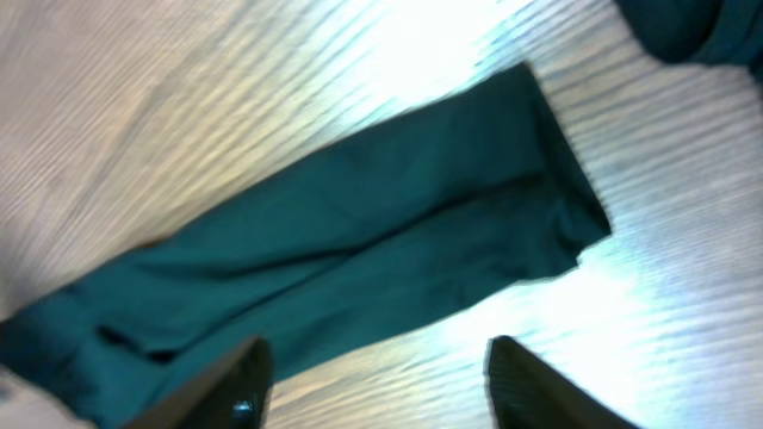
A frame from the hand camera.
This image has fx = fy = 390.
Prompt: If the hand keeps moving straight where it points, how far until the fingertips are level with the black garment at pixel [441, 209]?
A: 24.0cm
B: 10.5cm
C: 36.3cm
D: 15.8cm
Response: D

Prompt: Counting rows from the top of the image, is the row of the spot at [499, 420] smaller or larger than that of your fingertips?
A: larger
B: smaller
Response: A

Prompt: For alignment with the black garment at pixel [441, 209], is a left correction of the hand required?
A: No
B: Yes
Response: A

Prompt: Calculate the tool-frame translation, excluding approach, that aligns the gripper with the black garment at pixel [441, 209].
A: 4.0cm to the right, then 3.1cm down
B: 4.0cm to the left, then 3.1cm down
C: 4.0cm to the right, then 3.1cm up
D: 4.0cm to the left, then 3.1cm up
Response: A

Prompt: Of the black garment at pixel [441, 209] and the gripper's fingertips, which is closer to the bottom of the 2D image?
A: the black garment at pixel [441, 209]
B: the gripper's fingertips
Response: B

